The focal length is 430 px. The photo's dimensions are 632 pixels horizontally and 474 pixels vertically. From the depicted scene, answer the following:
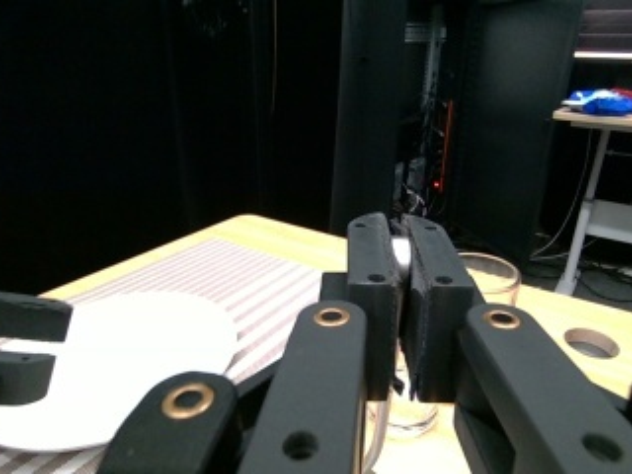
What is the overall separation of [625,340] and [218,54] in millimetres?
1411

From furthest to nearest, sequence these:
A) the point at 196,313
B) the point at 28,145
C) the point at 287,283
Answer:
the point at 28,145 > the point at 287,283 > the point at 196,313

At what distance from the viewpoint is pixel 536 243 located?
1879 mm

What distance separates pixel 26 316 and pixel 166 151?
52.00 inches

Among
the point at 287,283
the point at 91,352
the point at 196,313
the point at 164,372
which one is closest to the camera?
the point at 164,372

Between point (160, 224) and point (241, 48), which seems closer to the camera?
point (241, 48)

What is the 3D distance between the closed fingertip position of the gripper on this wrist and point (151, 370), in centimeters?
33.6

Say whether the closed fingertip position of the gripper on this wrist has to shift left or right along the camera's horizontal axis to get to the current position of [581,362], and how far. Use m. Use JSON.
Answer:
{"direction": "right", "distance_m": 0.226}

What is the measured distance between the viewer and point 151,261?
0.597m

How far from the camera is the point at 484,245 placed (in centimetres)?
185.5

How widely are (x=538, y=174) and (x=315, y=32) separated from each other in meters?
0.912

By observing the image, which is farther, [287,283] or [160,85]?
[160,85]

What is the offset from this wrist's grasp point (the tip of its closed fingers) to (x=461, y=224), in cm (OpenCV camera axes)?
(68.3, -6.9, 190.8)

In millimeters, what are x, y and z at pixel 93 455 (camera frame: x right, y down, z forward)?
(-154, 152, 313)

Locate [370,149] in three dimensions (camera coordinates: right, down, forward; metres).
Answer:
(0.206, -0.329, 1.598)

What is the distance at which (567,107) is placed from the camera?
1.273m

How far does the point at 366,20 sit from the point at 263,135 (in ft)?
1.736

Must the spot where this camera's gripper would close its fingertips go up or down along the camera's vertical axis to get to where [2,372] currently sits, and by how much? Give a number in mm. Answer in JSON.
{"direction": "down", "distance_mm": 52}

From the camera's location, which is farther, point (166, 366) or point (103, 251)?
point (103, 251)

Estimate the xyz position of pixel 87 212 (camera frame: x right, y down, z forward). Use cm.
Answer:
(-67.9, -7.4, 135.2)

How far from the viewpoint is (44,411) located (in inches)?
13.63

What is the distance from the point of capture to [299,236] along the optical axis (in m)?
0.664

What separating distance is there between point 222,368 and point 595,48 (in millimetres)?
1679

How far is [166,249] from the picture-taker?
632 mm

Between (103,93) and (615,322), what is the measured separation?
54.42 inches

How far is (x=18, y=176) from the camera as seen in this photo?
3.945 ft

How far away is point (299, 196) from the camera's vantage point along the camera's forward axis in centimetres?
162.2
